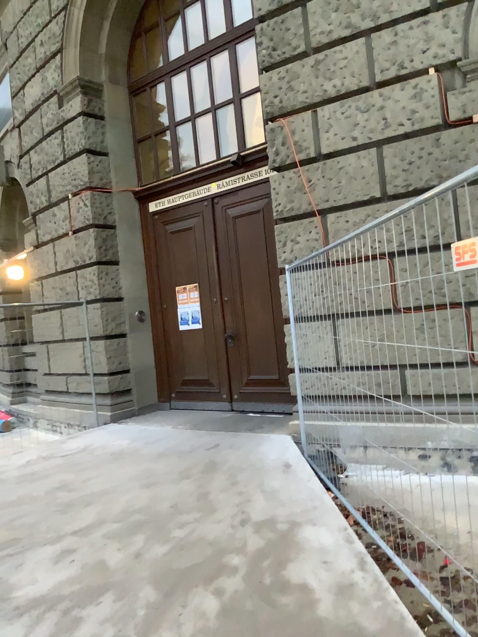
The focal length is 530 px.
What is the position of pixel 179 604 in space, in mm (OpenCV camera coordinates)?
(-283, 1416, 2553)

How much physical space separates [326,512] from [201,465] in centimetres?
151

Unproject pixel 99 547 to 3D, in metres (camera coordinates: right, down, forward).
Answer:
(-0.85, 1.45, 3.25)

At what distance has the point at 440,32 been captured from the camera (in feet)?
14.7

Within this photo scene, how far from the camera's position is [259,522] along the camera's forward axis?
11.2ft

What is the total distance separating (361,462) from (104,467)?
2595mm

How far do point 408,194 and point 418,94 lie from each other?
0.87 metres

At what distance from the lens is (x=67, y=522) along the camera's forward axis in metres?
3.68

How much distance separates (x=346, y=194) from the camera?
4.92m

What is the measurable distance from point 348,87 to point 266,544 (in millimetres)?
4001

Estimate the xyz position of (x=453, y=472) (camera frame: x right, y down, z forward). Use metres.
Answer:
(0.90, 0.68, 2.21)

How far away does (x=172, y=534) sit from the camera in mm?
3340

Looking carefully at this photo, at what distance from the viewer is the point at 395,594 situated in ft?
9.22

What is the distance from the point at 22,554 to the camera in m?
3.25

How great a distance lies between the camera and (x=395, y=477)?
2650mm

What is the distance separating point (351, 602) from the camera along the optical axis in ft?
8.14
